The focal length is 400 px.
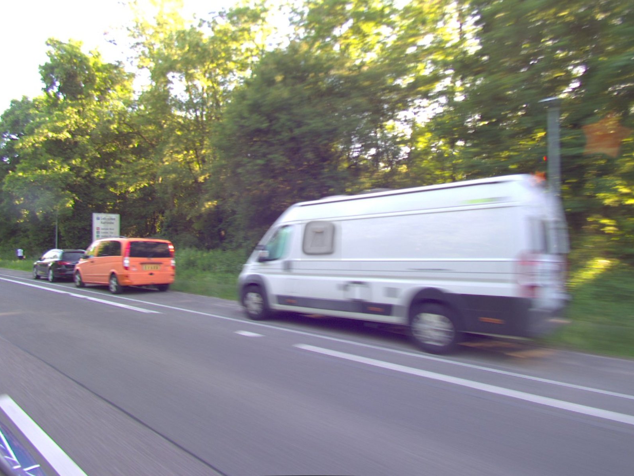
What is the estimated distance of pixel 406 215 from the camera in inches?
242

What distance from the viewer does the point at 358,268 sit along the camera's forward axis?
21.8 ft

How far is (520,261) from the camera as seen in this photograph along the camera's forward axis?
198 inches

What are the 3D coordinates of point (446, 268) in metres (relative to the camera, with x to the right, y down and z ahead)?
(1.84, 0.42, 5.62)

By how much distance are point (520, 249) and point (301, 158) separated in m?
11.0

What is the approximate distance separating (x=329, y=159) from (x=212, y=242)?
2073cm

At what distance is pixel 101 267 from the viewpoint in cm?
1350

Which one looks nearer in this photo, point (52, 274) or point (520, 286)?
point (520, 286)

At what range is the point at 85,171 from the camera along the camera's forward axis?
35.1 m

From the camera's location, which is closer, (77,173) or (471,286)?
(471,286)

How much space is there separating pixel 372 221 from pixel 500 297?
2.27m

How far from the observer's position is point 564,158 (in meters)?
11.0

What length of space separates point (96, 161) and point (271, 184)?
109 feet

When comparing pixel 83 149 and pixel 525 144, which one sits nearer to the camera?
pixel 525 144

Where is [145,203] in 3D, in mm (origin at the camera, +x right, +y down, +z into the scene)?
(-17414, -3435, 39918)

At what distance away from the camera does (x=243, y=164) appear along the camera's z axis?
16327mm

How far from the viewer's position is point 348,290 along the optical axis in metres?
6.70

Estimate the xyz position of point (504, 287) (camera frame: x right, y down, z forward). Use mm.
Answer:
(2410, 623, 5117)

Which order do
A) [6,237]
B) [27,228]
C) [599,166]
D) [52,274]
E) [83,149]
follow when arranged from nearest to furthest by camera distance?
[599,166] < [52,274] < [83,149] < [27,228] < [6,237]

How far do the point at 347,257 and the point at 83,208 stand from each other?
3704 cm

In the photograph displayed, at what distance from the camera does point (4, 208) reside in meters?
42.3

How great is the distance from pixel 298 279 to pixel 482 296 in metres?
3.40

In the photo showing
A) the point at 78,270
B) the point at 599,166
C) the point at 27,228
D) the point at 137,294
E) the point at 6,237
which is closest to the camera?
the point at 599,166
